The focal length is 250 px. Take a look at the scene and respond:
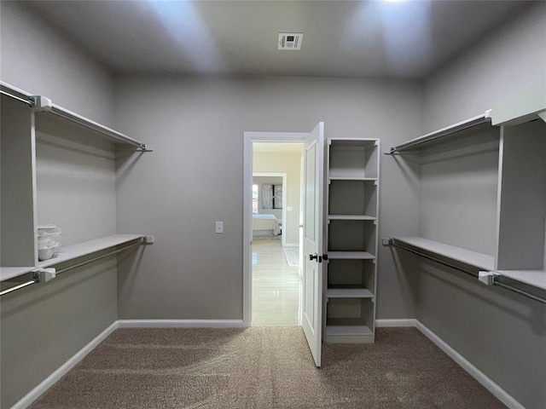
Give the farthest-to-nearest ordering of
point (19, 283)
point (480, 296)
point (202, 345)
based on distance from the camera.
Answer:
1. point (202, 345)
2. point (480, 296)
3. point (19, 283)

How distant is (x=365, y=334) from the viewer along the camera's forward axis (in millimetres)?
2486

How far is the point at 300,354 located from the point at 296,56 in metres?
2.68

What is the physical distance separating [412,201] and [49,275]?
3.08 m

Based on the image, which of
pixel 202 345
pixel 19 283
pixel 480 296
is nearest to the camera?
pixel 19 283

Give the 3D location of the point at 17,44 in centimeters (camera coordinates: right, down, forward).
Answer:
(-163, -102, 162)

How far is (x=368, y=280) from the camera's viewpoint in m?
2.60

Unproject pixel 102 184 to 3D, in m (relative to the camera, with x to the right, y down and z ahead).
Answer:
(-1.65, -0.19, 2.46)

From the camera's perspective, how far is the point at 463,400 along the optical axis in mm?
1778

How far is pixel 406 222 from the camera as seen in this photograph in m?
2.73

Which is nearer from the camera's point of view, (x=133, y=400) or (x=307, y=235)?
(x=133, y=400)

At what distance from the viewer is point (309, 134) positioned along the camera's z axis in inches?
102

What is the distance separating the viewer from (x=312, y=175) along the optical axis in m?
2.32

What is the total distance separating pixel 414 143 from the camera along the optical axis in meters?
2.29

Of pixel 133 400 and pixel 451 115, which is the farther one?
pixel 451 115

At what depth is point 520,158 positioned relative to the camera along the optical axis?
1.48 meters

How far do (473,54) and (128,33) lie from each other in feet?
9.05

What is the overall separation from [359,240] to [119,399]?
2420 millimetres

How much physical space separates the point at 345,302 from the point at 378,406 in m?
1.05

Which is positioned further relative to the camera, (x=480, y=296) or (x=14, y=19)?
(x=480, y=296)

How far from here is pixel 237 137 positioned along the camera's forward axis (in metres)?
2.68

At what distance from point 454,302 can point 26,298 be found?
3.30 meters

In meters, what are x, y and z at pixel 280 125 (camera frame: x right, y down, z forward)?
(0.08, -0.83, 2.68)
